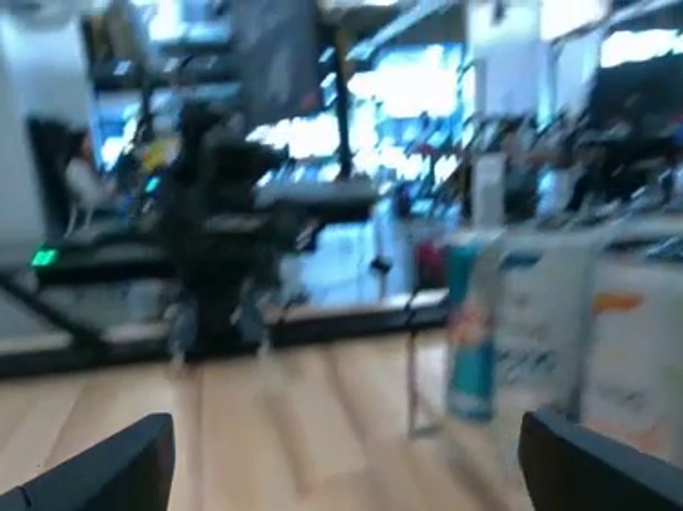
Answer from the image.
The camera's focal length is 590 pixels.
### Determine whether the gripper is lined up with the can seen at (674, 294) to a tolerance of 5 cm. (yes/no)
No.

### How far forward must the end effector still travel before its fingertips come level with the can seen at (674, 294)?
0.113 m.

